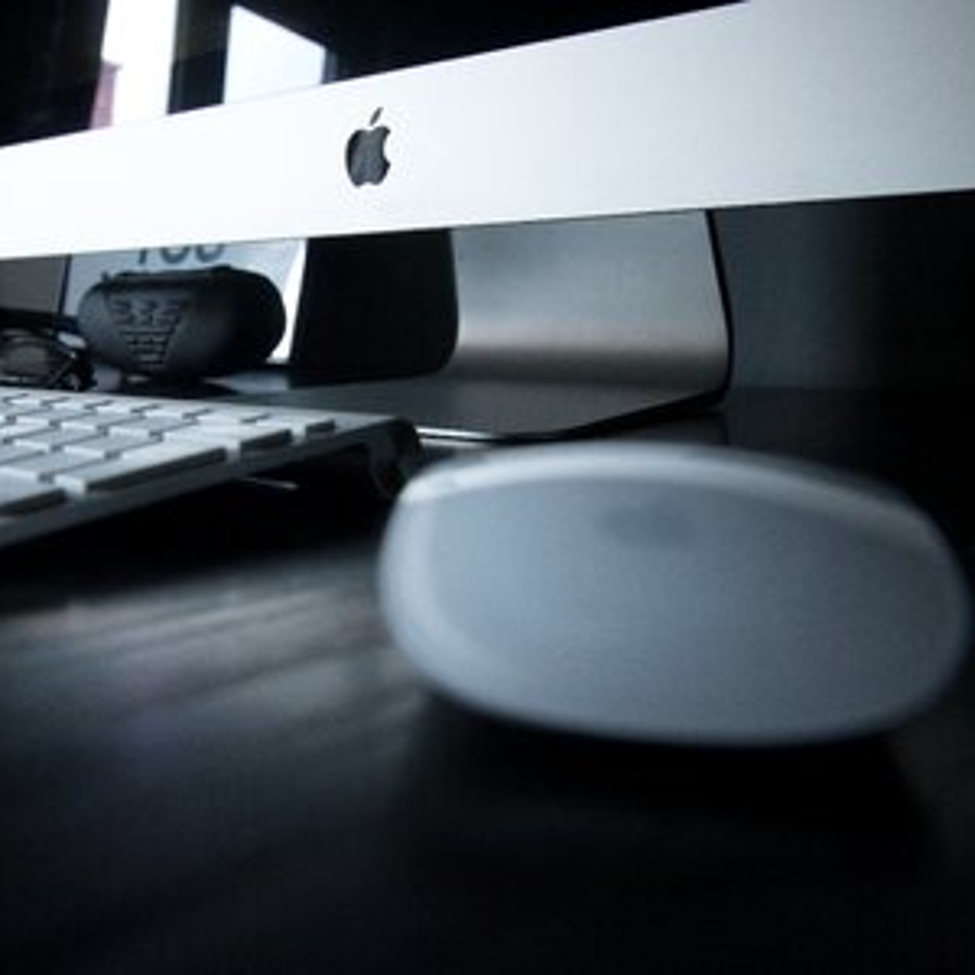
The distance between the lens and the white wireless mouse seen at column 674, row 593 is 10.0 inches.
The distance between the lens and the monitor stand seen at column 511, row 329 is 24.8 inches.
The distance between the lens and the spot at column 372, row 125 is 20.4 inches.
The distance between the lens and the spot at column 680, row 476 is 10.1 inches.
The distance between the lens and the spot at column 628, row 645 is 10.0 inches.
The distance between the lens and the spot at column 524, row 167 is 18.8 inches.
